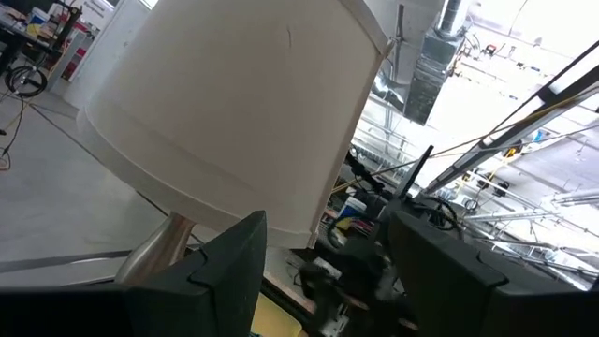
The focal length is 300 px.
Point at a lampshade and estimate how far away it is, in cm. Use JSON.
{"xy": [234, 112], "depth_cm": 20.8}
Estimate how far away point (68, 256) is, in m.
1.752
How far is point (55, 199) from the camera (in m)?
2.145
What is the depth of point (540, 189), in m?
4.009
